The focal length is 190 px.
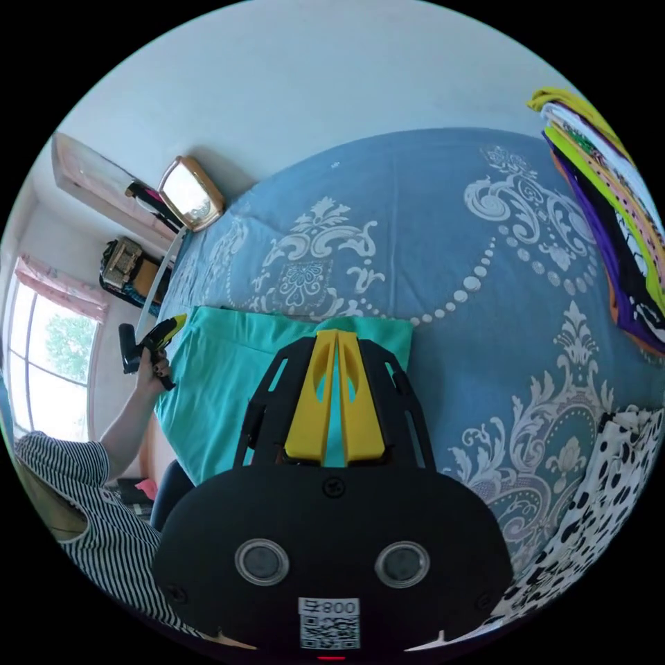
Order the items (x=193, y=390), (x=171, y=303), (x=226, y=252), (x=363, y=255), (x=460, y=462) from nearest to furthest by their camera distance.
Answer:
1. (x=460, y=462)
2. (x=363, y=255)
3. (x=193, y=390)
4. (x=226, y=252)
5. (x=171, y=303)

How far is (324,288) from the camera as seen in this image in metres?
0.38

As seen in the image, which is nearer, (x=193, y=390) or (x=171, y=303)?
(x=193, y=390)

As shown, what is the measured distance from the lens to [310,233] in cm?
45.0

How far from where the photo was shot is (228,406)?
1.284 feet

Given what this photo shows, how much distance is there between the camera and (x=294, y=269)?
44.3 centimetres

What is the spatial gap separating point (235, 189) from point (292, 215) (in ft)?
2.46

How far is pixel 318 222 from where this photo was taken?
449mm

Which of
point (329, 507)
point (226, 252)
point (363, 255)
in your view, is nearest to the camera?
point (329, 507)

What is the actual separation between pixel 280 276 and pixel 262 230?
268 millimetres

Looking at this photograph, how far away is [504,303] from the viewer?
0.21m

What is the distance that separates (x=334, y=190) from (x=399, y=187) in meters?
0.20

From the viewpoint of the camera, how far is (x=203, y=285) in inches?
28.72

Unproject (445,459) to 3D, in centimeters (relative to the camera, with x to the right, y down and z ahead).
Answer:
(14.5, 16.0, 20.2)

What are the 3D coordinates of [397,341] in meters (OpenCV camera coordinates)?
(0.087, 0.005, 0.262)

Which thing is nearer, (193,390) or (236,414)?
(236,414)

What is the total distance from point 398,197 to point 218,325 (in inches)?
22.82

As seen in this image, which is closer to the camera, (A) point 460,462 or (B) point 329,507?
(B) point 329,507

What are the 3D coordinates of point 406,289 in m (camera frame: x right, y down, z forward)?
(0.115, -0.078, 0.297)

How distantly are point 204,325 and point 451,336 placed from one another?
0.67m

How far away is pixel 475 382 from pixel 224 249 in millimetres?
949

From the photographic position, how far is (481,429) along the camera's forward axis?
0.624 ft

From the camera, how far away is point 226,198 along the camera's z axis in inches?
35.51
